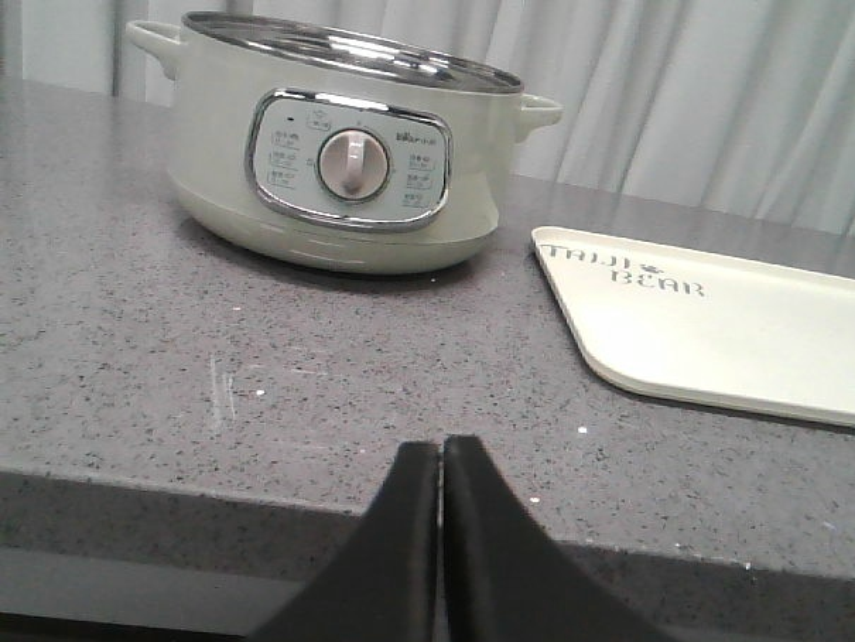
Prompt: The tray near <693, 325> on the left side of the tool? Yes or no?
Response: No

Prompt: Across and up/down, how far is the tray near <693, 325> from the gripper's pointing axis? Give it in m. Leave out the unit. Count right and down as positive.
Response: [0.190, 0.124]

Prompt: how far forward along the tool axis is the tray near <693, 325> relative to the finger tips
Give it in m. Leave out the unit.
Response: 0.358

